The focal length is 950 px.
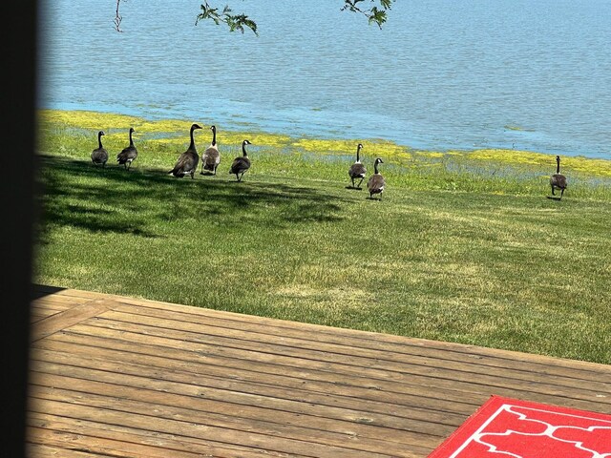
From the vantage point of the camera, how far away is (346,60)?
61.7 m

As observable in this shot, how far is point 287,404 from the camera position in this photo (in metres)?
5.26

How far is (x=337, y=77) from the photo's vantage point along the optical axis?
5428 centimetres

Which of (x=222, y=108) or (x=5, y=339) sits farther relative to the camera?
(x=222, y=108)

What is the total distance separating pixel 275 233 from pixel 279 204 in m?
2.55

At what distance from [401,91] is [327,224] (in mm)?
36175

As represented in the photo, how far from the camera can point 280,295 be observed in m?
9.77

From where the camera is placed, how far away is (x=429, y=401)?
542cm

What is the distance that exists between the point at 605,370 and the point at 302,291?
4.28 m

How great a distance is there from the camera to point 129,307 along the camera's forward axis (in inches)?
286

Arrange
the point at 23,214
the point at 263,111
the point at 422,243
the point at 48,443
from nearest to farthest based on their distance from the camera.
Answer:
the point at 23,214 → the point at 48,443 → the point at 422,243 → the point at 263,111

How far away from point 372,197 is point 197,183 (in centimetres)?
370

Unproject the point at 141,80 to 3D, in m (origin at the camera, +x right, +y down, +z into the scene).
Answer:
(-8.81, -7.99, 50.97)

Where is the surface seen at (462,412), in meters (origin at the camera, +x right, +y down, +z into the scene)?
(0.88, 1.02, 5.28)

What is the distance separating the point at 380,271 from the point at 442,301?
1.59 metres

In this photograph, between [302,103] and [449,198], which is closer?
[449,198]

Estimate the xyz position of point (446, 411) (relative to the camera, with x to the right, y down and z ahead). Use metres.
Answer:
(0.78, 1.02, 5.27)

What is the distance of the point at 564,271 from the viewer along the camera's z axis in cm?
1225

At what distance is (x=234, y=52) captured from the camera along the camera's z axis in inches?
2650

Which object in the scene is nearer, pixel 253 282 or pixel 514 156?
pixel 253 282

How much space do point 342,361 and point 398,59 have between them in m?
58.0

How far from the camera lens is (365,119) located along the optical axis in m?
40.5

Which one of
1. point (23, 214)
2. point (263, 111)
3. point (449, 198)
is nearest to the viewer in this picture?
point (23, 214)
